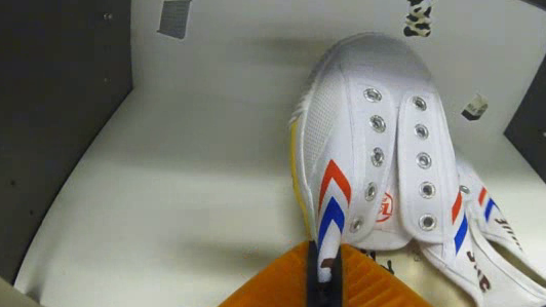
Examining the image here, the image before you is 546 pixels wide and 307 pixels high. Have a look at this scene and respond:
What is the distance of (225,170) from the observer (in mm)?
253

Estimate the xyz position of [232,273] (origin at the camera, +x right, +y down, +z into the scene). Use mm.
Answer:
(-26, 81, 183)

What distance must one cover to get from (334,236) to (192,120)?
200 mm

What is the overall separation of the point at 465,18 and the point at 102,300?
15.54 inches

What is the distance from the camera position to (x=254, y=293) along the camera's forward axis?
0.109 metres

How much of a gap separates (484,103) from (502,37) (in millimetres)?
99

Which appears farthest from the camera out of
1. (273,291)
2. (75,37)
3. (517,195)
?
(517,195)

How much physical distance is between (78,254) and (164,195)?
8.0 centimetres

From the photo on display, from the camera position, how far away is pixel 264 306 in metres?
0.101

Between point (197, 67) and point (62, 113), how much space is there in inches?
6.12

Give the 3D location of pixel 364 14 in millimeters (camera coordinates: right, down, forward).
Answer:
(84, -146, 271)

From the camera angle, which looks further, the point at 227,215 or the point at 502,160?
the point at 502,160

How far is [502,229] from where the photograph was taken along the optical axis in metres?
0.214

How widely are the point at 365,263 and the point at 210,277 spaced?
0.313ft

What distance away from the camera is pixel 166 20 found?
0.278 m

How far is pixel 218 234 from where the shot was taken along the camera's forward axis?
20.5 centimetres

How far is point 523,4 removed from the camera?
236 mm

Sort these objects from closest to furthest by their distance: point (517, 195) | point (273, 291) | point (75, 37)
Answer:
point (273, 291) < point (75, 37) < point (517, 195)

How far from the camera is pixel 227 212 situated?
0.725 ft

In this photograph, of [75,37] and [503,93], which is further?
[503,93]

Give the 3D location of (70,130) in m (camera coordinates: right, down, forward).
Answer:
(-0.153, -0.012, 0.212)

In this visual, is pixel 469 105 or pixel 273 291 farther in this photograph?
pixel 469 105

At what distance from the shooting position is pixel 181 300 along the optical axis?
16.3cm
